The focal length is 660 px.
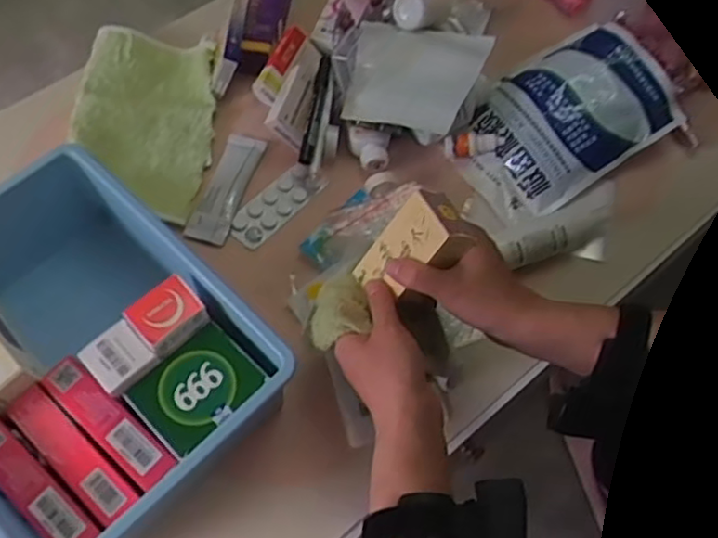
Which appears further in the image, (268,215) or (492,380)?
(268,215)

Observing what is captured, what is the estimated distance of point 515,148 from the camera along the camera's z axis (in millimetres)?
709

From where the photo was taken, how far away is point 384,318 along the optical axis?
480 mm

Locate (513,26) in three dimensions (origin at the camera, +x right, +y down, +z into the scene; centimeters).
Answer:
(19.1, -30.1, 81.4)

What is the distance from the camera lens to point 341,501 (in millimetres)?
557

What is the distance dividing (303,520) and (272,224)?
0.297m

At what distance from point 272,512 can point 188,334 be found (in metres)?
0.164

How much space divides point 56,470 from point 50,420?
40mm

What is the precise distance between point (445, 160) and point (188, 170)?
28.2 centimetres

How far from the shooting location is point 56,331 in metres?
0.694

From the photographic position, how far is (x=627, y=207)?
0.712 m

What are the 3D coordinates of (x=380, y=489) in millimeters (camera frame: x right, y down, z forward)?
(14, 143, 424)

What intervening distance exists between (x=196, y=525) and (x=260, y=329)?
173 mm

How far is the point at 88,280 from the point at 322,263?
25.1 centimetres

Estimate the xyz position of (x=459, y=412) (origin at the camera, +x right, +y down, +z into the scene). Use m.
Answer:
(0.092, 0.131, 0.601)

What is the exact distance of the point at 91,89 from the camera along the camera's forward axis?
28.59 inches

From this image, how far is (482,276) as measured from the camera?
0.490 metres

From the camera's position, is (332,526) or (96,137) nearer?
(332,526)

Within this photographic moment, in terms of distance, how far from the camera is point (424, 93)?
70.3 centimetres

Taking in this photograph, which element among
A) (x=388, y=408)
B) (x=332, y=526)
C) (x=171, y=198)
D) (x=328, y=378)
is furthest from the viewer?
(x=171, y=198)

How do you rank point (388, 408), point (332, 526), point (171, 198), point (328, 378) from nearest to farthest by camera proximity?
1. point (388, 408)
2. point (332, 526)
3. point (328, 378)
4. point (171, 198)

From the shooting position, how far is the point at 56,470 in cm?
49.3

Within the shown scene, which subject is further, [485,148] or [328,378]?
[485,148]
